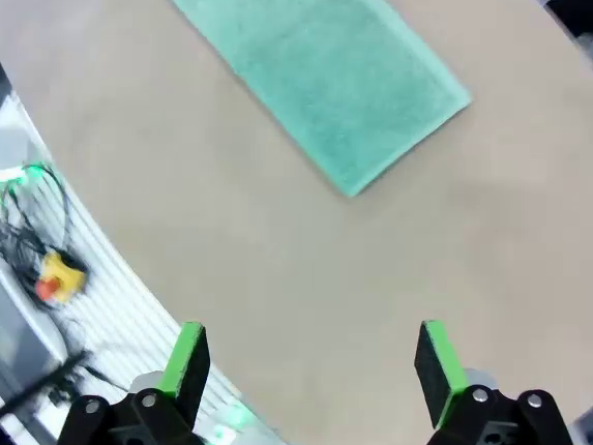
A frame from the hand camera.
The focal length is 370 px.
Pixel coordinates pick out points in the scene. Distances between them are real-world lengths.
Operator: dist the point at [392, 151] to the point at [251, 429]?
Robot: 21.6 in
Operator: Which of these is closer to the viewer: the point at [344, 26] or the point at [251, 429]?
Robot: the point at [344, 26]
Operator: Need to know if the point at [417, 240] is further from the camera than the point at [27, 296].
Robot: no
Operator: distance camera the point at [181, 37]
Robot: 15.8 in
